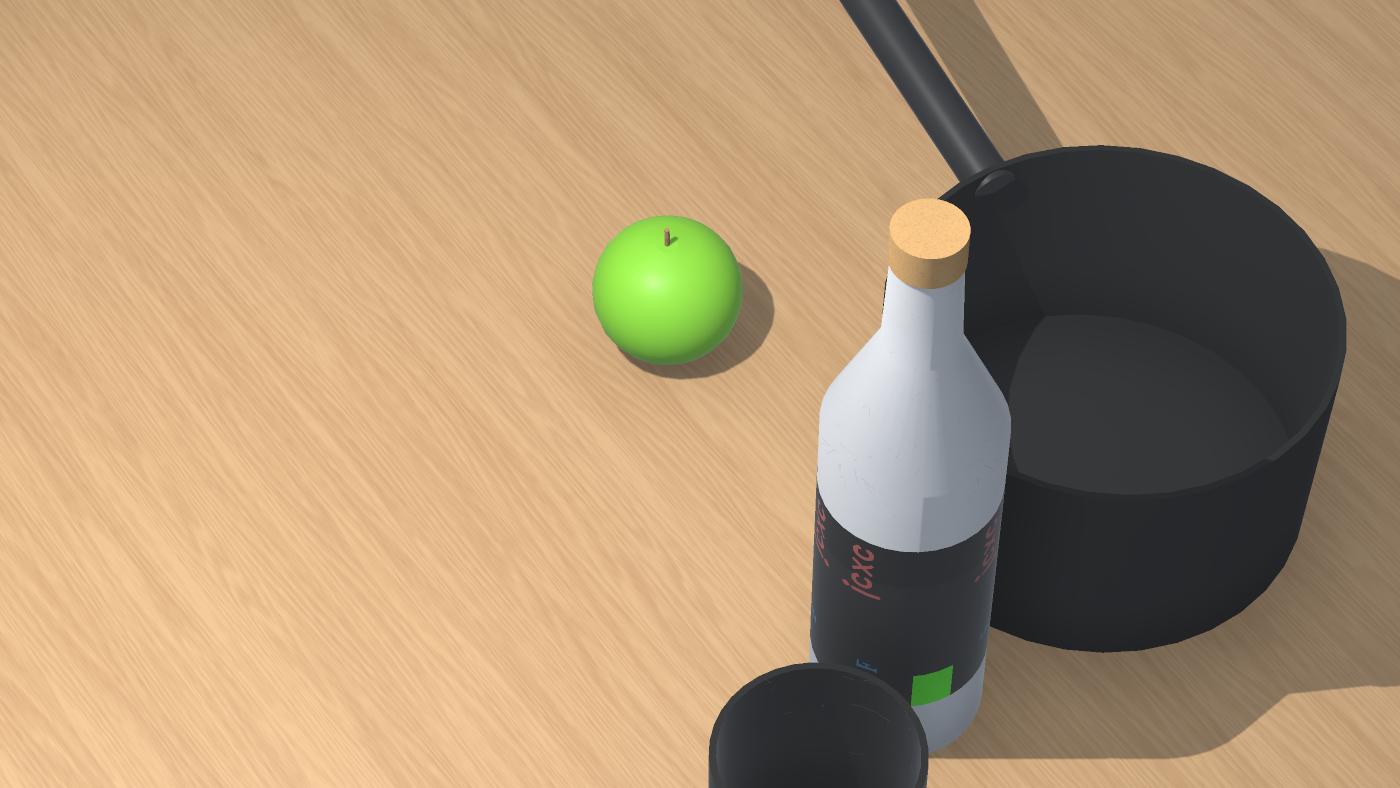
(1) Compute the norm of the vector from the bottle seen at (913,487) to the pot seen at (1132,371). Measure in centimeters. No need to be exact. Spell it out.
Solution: thirty centimetres
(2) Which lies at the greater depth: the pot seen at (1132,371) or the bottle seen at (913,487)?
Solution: the pot
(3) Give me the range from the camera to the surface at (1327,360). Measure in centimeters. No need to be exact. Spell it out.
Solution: one hundred fifty-six centimetres
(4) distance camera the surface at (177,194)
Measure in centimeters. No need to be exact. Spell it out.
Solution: one hundred seventy-three centimetres
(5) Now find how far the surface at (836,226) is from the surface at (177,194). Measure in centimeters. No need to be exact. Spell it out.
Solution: thirty-two centimetres
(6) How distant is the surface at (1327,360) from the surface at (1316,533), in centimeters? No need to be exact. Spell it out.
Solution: nine centimetres
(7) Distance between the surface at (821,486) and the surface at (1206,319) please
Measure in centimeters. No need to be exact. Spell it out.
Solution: thirty centimetres
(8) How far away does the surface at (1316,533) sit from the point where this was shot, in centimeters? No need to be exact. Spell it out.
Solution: one hundred sixty centimetres
